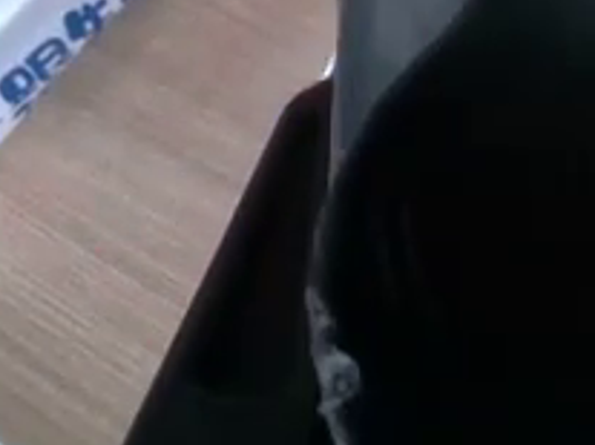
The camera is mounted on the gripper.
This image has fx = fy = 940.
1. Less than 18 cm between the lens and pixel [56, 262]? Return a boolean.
False
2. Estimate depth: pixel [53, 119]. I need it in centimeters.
42.4 cm
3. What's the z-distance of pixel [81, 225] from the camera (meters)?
0.408 m
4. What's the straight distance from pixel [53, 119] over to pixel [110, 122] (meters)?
0.028 m
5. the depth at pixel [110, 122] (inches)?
16.3 in
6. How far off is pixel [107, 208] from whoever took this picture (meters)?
0.406 m
